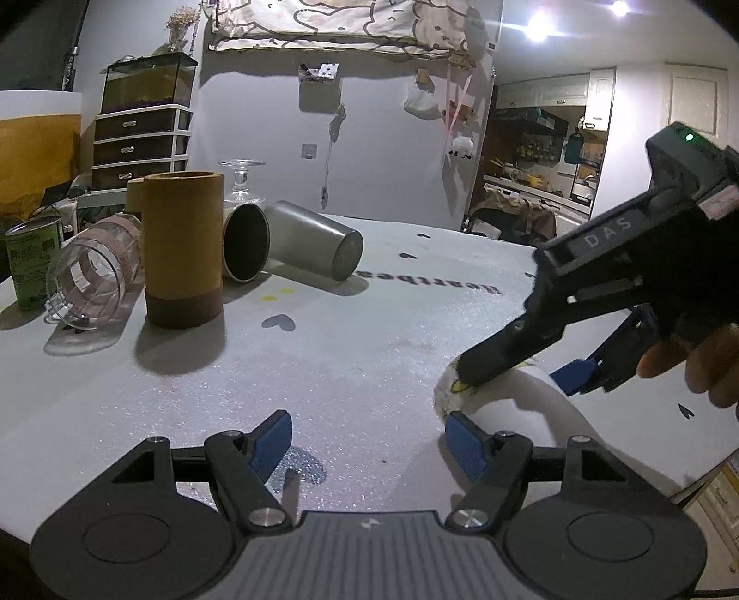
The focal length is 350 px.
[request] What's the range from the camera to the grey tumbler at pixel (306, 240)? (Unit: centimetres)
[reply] 36.2 centimetres
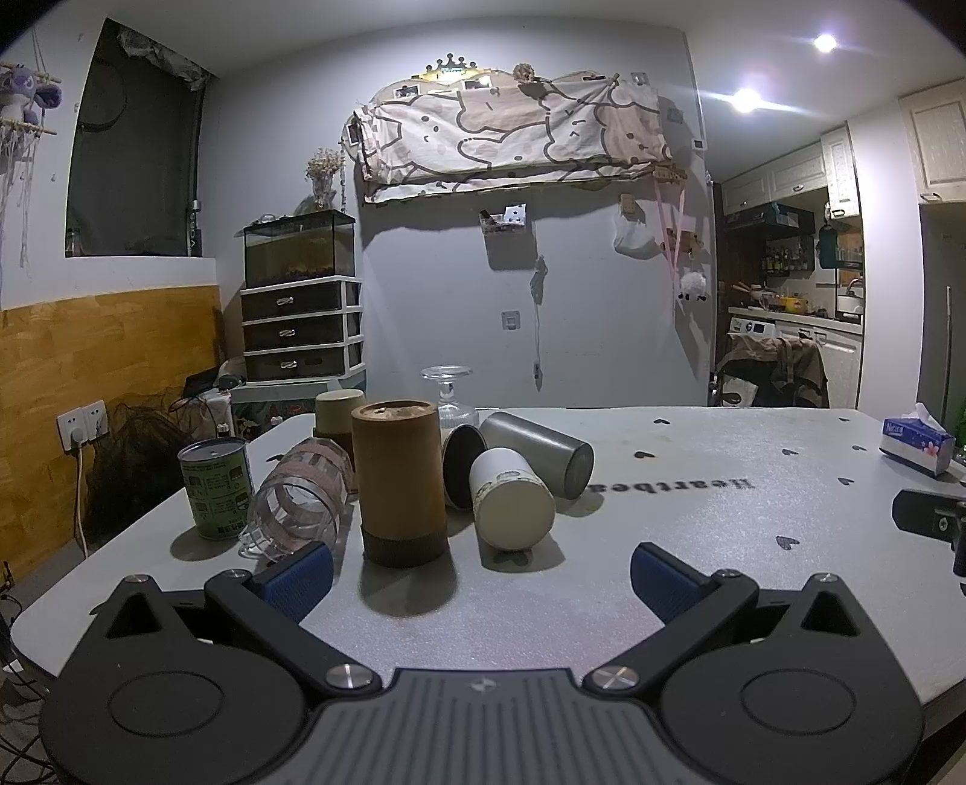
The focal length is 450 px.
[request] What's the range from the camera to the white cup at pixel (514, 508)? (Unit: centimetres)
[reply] 35.5 centimetres
